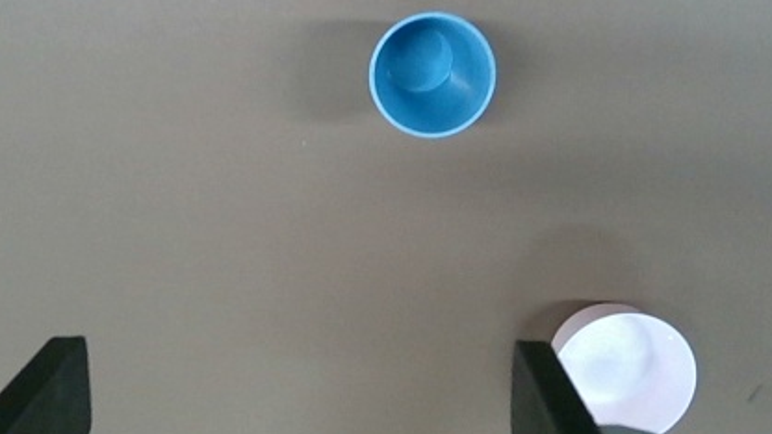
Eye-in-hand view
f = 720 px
(1) Along the tool's pointing axis, how far past the tip is the blue cup at x=433, y=67 in cm? No need to be exact.
Solution: 41 cm
(2) Tell me whether the blue cup at x=433, y=67 is above or below the gripper axis in the wrist view, and how far. [cm] No need to be exact.
Solution: Up: 6 cm
